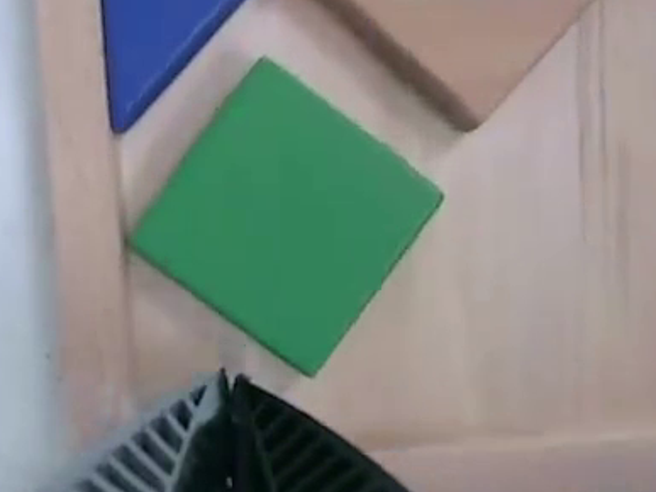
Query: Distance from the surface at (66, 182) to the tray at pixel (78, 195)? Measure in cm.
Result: 0.3 centimeters.
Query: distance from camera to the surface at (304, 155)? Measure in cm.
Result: 11.6 centimeters.
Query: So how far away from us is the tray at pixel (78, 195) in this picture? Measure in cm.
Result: 11.4 centimeters.
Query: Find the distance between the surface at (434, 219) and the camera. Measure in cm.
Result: 12.4 centimeters.
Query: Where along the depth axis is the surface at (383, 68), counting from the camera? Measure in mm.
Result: 122 millimeters.
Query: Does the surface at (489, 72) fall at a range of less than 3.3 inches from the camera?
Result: No.
